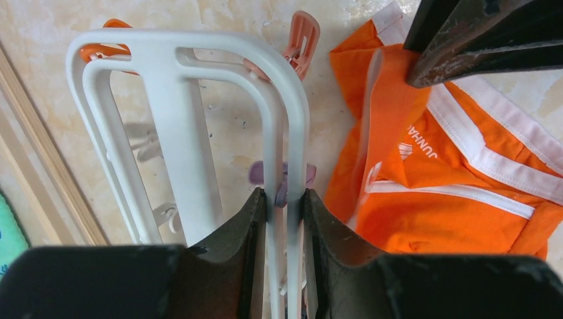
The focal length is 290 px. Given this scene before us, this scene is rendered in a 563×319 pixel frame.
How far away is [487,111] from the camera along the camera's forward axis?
8.07 inches

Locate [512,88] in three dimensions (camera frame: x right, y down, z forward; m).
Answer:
(0.159, -0.050, 0.200)

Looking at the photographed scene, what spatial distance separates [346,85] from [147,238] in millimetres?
173

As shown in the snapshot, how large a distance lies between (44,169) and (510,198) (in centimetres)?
41.6

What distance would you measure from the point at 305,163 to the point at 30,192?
0.293 metres

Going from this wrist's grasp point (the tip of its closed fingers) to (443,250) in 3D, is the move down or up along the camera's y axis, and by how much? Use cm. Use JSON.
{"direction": "down", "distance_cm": 4.7}

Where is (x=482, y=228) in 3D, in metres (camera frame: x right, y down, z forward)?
(0.142, 0.050, 0.205)

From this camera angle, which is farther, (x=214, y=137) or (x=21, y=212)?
(x=21, y=212)

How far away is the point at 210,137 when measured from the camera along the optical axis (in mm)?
262

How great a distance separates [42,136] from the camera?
0.989 feet

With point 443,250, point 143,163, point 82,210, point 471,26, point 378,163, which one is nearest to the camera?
point 471,26

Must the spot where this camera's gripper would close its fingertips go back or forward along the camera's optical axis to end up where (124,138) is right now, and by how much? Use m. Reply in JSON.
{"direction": "forward", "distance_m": 0.019}

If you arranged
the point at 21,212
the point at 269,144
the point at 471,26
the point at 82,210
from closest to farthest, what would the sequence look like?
1. the point at 471,26
2. the point at 269,144
3. the point at 82,210
4. the point at 21,212

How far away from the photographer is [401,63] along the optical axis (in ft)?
0.457

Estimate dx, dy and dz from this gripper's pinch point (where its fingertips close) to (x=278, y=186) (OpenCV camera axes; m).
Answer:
(-0.004, -0.007, -0.015)

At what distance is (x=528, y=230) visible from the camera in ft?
0.643

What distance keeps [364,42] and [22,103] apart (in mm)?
343

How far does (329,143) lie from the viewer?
0.782 feet

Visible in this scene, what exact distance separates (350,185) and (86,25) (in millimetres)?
282

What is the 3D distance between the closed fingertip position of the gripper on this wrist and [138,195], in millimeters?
96

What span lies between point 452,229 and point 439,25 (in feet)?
0.483

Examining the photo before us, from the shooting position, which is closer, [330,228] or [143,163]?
[330,228]

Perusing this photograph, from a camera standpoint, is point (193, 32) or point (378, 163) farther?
point (378, 163)

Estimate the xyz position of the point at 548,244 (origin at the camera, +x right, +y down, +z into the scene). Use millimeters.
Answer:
(198, 64, 215)

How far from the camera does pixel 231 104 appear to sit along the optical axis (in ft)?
0.823

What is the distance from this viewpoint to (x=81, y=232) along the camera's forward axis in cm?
29.9

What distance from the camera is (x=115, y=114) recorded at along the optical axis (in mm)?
160
